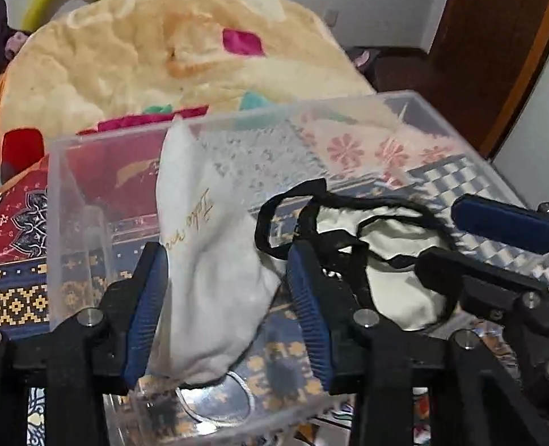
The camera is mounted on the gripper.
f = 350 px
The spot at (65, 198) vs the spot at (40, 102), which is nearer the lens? The spot at (65, 198)
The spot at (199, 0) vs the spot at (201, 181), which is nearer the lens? The spot at (201, 181)
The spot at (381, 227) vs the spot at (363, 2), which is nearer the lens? The spot at (381, 227)
